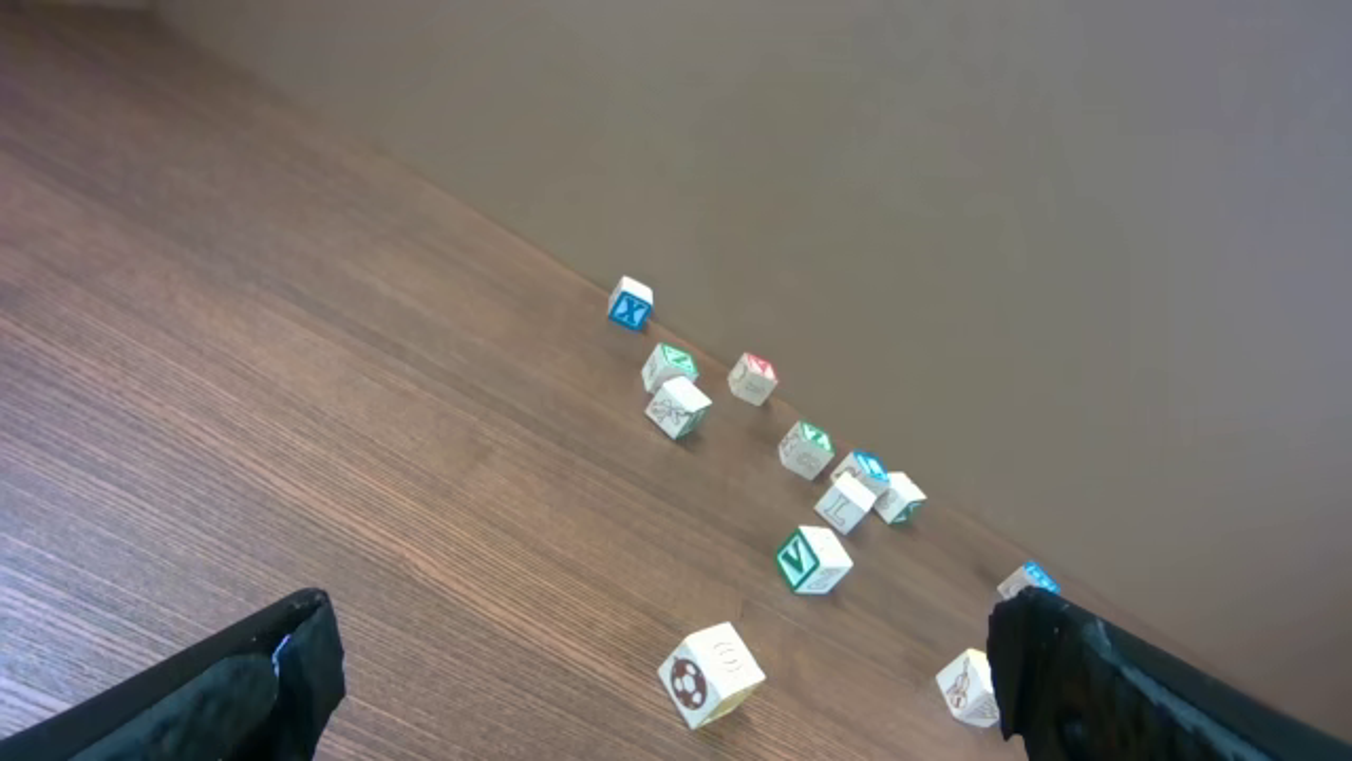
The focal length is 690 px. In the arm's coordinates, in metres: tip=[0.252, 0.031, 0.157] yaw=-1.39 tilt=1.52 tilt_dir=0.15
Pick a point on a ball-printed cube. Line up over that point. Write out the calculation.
Ball-printed cube: pixel (708, 675)
Where the gripper would land: below the image
Offset right in the image: about 0.101 m
Offset up in the image: about 0.126 m
Image right, in the arm's axes = (cos(yaw), sin(yaw)) = (cos(-1.39), sin(-1.39)) = (0.180, -0.984)
Image up, in the arm's axes = (-sin(yaw), cos(yaw)) = (0.984, 0.180)
Move = offset right * image right + offset up * image up = 0.101 * (0.180, -0.984) + 0.126 * (0.984, 0.180) = (0.142, -0.077) m
Goal = tip + move = (0.252, 0.031) + (0.142, -0.077) = (0.394, -0.046) m
Length of the move = sqrt(0.142^2 + (-0.077)^2) = 0.162 m
Lined up already (within 0.02 m)? 0.162 >= 0.02, so no
